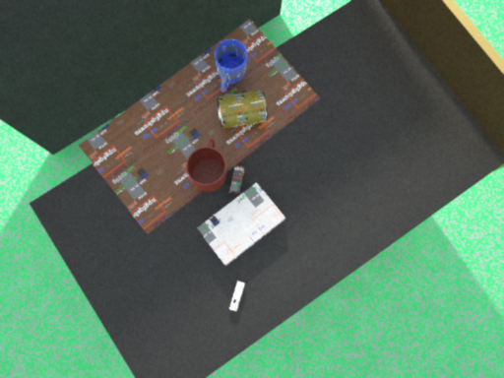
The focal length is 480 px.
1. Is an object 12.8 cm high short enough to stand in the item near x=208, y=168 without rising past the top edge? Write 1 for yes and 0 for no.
0
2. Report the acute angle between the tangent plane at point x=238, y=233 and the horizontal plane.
0°.
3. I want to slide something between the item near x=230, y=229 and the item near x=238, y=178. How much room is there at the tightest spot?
0.8 cm.
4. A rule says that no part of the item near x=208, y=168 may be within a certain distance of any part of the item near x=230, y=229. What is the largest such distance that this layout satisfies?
4.7 cm.
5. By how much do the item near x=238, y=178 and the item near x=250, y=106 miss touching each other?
8.9 cm.
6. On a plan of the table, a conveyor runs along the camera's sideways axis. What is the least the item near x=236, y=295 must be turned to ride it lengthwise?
73°.
